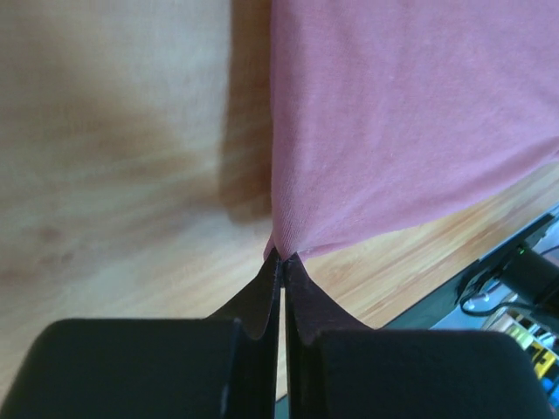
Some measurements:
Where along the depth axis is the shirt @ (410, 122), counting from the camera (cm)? Its depth is about 16.4 centimeters.
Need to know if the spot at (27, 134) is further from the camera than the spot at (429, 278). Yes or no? No
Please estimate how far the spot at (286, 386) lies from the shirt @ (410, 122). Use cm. Roughly 14.4 centimeters in a straight line.
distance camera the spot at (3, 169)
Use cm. 9.0 centimeters from the camera.
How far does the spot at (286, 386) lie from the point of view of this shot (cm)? Approximately 5.5 centimeters.
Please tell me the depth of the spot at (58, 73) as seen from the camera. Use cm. That's 8.4 centimeters.
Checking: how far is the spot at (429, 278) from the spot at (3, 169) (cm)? Around 36.9 centimeters.
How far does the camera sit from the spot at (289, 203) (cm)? 14.1 centimeters.
